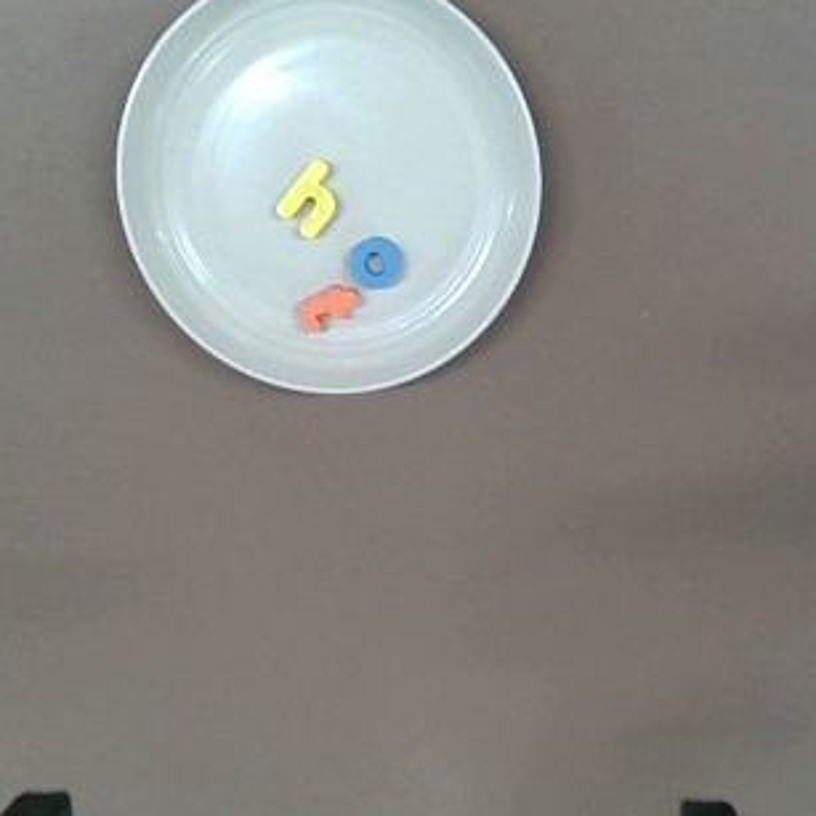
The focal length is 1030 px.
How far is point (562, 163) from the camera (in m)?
0.50
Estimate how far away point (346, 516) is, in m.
0.56
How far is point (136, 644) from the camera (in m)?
0.59
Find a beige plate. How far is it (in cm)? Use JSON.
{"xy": [235, 99], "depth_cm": 48.5}
